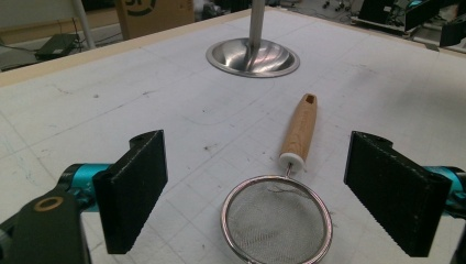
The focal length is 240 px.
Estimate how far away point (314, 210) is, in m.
0.176
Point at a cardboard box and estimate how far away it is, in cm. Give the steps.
Pixel: (147, 17)
Edge pixels: (119, 19), (193, 19)
Apparent size = 193 - 119 = 74 px
Actual size: about 53.7 cm
Distance = focal length * actual size / apparent size = 240 * 53.7 / 74 = 174.2 cm
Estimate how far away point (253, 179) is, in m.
0.184
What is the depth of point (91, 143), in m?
0.215
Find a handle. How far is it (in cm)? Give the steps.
Pixel: (295, 146)
Edge pixels: (289, 128), (312, 135)
Apparent size = sqrt((312 - 289)^2 + (135 - 128)^2) = 24 px
Actual size: about 2.1 cm
Distance = focal length * actual size / apparent size = 240 * 2.1 / 24 = 21.0 cm
